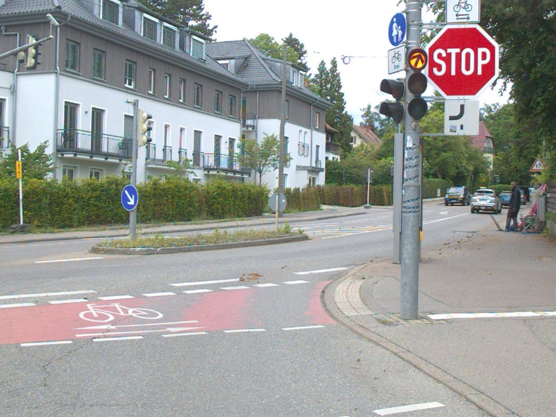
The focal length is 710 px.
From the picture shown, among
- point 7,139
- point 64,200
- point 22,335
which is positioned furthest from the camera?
point 7,139

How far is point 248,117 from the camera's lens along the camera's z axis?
59.9m

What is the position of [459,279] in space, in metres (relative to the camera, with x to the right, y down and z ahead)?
(3.18, 1.18, 12.49)

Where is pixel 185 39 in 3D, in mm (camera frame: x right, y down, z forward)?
(-6243, -10927, 48261)

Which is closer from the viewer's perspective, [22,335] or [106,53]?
[22,335]

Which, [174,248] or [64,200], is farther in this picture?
[64,200]

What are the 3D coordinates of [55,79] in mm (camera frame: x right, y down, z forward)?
(-10961, -6065, 35215)

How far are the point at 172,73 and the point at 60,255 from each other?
2978 cm

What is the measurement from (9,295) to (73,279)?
195cm

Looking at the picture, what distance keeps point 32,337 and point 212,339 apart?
5.95 feet

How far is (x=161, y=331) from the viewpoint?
791 centimetres

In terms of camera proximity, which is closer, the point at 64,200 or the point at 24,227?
the point at 24,227

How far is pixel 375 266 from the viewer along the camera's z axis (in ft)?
46.3

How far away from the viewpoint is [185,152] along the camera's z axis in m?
46.7

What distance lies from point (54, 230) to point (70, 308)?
19191 millimetres

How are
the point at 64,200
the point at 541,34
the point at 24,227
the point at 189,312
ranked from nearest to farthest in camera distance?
the point at 189,312, the point at 541,34, the point at 24,227, the point at 64,200

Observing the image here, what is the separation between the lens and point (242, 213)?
38.5 meters

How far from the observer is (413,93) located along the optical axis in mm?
8838

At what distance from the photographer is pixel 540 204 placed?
90.3 feet

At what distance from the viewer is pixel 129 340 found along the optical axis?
7.34 meters

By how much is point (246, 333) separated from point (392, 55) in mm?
3841

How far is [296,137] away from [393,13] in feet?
177

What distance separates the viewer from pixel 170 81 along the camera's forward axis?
45.1 metres
